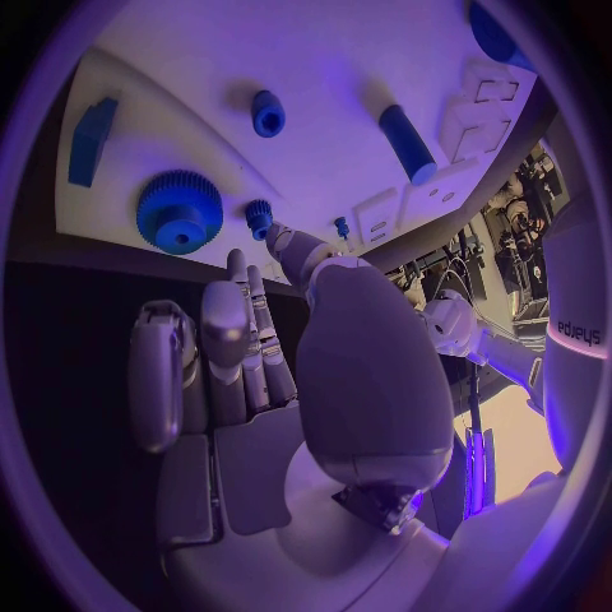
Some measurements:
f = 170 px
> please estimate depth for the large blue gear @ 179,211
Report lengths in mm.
About 82 millimeters.
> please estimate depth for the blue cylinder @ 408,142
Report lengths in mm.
About 65 millimeters.
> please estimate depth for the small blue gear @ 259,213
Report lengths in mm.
About 125 millimeters.
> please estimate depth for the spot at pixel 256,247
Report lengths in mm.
About 187 millimeters.
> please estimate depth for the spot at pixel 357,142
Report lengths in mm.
About 93 millimeters.
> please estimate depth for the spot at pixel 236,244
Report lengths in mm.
About 166 millimeters.
